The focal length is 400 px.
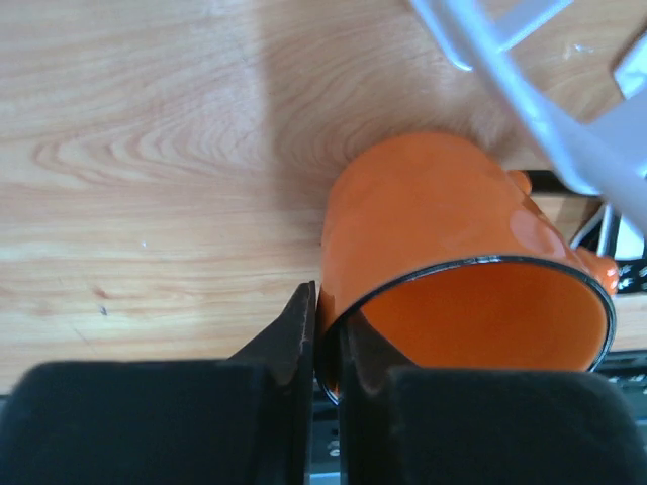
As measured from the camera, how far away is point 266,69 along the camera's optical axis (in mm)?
146

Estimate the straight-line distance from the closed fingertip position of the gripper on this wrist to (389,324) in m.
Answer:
0.029

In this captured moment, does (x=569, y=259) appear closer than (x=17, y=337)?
Yes

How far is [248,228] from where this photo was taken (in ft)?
0.629

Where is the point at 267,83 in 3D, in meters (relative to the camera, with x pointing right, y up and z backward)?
(-0.024, 0.062, -0.149)

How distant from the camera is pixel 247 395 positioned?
1.28 inches

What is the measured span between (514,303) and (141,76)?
0.164m

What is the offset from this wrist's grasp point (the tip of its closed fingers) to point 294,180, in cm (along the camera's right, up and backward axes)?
(-1.5, 4.8, -2.7)

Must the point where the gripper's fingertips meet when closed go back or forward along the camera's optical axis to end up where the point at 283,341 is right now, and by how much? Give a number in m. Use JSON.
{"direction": "back", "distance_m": 0.058}

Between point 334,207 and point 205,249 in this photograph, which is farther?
point 205,249

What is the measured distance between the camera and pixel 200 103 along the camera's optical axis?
152 mm

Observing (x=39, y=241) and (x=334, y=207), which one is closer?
(x=334, y=207)

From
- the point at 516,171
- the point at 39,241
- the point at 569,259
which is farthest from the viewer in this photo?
the point at 39,241

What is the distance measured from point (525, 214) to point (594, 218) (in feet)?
0.328

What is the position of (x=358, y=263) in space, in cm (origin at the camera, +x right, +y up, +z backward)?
(0.8, -0.5, -11.2)

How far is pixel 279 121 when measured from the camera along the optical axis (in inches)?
6.25

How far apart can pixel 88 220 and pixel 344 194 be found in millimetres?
123

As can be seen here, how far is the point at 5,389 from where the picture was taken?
0.874 ft

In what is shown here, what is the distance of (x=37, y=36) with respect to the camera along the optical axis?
13.5 cm

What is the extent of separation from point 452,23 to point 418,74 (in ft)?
0.067

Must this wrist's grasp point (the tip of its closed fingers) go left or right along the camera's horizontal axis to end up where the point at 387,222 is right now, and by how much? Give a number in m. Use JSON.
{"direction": "right", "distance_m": 0.018}

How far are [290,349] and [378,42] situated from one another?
0.114m

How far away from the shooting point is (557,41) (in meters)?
0.145

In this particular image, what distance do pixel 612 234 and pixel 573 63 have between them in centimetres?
7.8

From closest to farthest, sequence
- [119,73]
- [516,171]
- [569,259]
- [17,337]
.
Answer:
[569,259] < [119,73] < [516,171] < [17,337]

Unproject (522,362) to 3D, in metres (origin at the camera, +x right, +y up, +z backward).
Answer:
(0.070, -0.042, -0.142)

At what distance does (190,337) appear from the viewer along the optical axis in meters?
0.242
